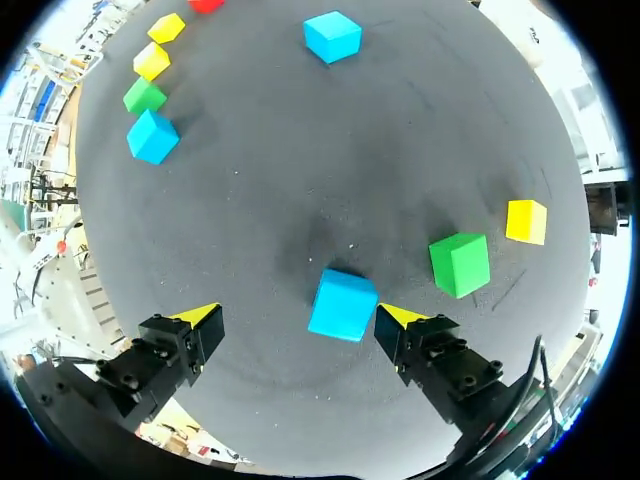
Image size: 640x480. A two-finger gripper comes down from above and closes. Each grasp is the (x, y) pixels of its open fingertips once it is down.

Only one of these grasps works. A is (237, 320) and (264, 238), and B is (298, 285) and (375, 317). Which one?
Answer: B

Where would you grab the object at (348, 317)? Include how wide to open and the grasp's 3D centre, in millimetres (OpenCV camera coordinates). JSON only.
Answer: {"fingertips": [[299, 285], [380, 307]], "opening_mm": 52, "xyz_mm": [20, 39, 122]}

